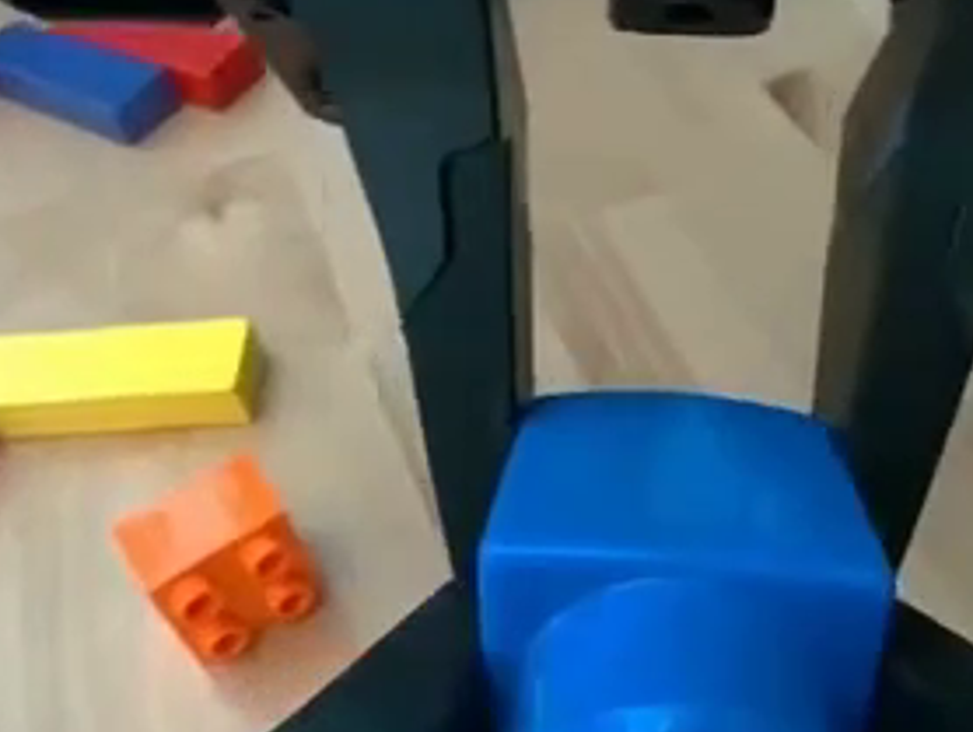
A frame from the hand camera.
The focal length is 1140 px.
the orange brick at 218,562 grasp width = 3.0 centimetres.
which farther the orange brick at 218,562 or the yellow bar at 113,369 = The yellow bar.
